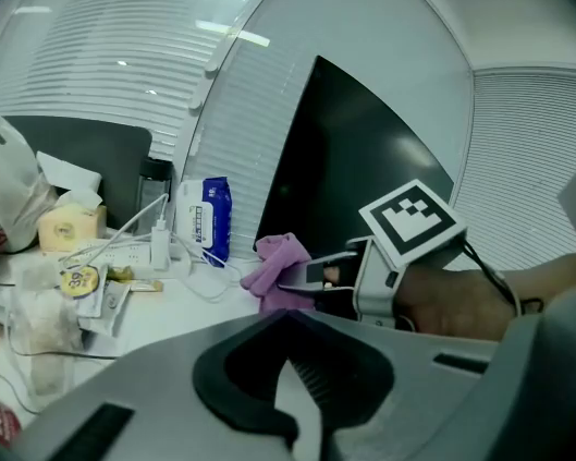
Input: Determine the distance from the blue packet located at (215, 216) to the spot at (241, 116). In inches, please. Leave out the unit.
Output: 9.9
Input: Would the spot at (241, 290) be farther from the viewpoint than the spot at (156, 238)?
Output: yep
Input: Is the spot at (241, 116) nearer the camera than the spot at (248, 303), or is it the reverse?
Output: spot at (248, 303)
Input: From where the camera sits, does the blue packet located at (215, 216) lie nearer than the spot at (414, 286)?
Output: nope
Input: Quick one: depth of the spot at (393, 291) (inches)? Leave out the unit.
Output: 3.8
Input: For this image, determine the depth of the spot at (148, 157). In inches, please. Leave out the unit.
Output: 9.7
